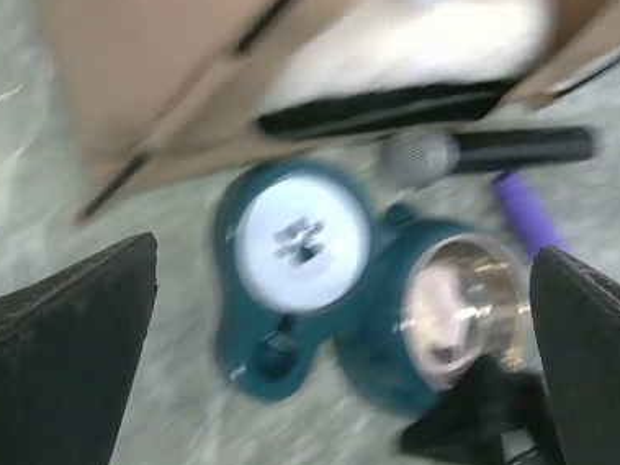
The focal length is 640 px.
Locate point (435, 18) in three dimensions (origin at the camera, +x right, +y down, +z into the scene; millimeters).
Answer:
(81, -137, 396)

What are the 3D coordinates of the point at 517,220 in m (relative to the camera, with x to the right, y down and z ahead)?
(0.180, -0.010, 0.541)

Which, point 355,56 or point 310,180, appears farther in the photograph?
point 310,180

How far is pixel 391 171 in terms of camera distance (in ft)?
1.58

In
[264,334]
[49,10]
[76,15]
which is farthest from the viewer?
[264,334]

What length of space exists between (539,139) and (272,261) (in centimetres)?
26.4

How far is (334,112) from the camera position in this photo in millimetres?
425

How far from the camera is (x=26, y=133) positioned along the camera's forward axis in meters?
0.40

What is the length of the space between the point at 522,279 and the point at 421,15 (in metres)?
0.23

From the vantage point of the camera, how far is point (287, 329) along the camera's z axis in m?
0.43

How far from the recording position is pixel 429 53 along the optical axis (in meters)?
0.41

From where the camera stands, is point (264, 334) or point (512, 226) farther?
point (512, 226)

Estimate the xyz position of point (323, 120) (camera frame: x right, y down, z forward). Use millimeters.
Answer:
(9, -75, 423)

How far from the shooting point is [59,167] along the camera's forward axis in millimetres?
404

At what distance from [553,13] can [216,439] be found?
15.19 inches

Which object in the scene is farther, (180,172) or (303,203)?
(303,203)

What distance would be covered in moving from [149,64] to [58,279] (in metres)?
0.18

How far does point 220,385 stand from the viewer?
0.45 metres

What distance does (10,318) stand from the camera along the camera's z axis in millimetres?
99

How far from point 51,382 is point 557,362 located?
91mm

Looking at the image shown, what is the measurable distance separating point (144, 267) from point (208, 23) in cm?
13.5

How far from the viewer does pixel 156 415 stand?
432 mm

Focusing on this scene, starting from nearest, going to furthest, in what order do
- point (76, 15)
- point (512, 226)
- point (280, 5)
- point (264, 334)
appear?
point (280, 5) → point (76, 15) → point (264, 334) → point (512, 226)
